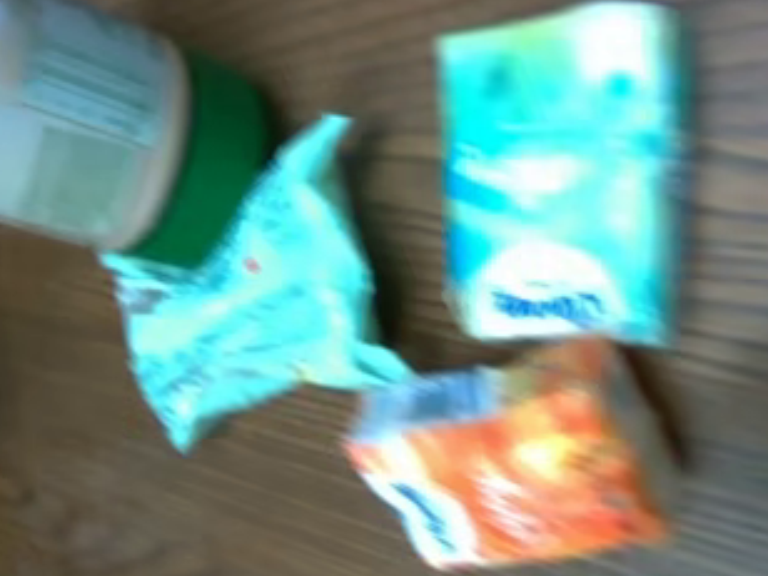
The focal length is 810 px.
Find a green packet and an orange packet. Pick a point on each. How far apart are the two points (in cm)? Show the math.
Green packet: at (557, 83), depth ≈ 18.0 cm
Orange packet: at (514, 455), depth ≈ 18.8 cm
Difference in the image plane ≈ 8.4 cm
Depth difference = 18.8 − 18.0 = 0.8 cm
Total distance = √(difference in the image plane² + depth difference²) = √(8.4² + 0.8²) = 8.4 cm
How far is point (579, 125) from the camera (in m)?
0.180
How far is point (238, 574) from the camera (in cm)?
32.3
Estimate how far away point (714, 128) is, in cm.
18.8
